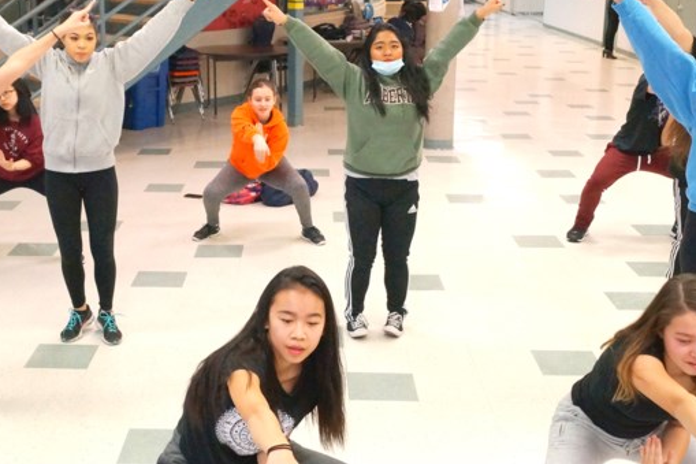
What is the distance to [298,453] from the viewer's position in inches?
112

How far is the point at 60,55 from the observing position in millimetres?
4623

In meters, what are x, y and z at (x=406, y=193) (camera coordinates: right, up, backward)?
(0.27, 0.17, -4.84)

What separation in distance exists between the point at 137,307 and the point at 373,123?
1714 mm

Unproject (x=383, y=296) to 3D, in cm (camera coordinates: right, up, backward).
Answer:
(19, -35, -571)

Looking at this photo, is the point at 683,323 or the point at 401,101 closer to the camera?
the point at 683,323

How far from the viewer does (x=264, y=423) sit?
254 cm

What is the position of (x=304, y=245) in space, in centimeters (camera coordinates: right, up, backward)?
(-28, -9, -668)

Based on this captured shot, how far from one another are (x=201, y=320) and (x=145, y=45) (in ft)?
4.81

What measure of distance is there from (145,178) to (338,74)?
423 centimetres

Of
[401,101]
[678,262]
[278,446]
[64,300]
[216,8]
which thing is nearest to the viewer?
[278,446]

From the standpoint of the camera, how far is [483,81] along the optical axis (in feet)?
48.8

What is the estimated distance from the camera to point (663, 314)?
2777mm

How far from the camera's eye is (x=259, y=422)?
8.33 ft

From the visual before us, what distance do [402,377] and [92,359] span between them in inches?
56.5

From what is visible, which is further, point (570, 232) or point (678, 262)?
point (570, 232)

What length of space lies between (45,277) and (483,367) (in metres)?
2.67

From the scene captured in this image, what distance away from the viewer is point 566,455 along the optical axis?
295cm

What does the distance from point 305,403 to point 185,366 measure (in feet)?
6.75

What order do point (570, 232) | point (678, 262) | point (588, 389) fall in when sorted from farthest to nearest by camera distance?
point (570, 232) > point (678, 262) > point (588, 389)

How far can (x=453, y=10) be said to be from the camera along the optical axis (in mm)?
9336

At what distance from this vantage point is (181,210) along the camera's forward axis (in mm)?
7561

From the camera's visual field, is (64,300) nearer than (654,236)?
Yes
